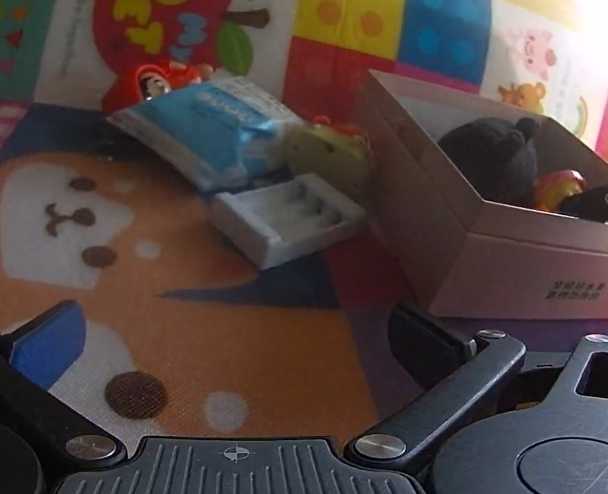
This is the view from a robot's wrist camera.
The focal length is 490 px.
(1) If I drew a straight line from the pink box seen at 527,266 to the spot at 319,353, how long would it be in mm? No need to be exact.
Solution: 118
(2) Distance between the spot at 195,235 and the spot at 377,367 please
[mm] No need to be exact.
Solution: 116
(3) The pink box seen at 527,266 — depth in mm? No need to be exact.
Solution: 238
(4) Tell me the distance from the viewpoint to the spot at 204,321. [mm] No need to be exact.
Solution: 209
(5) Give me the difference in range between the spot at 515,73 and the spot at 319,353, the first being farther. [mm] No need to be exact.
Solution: 247
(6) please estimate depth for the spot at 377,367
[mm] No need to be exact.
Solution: 214
